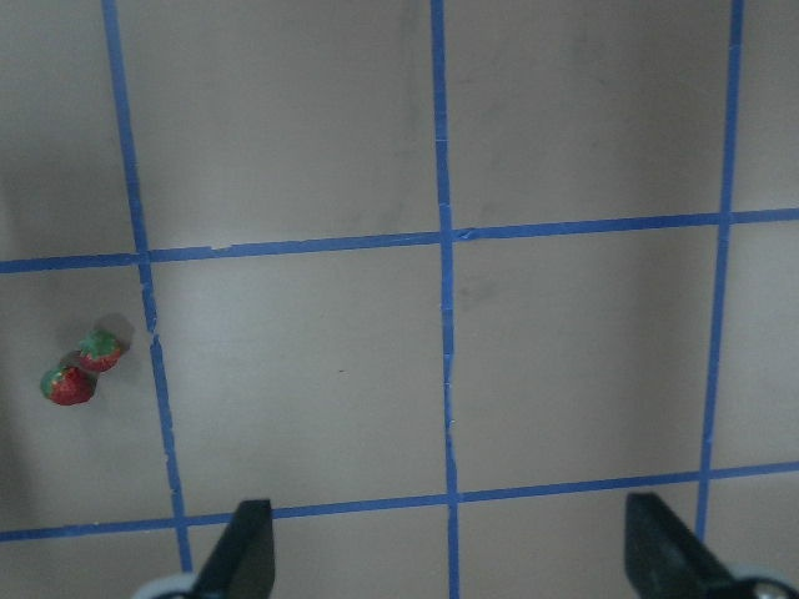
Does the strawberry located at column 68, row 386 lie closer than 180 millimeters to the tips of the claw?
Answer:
No.
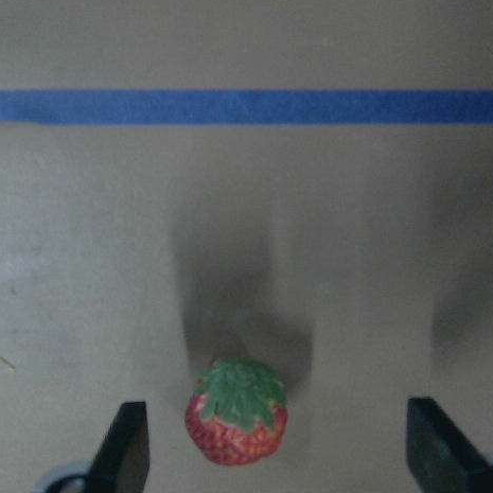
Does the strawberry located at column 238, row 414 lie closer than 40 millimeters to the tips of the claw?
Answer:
Yes.
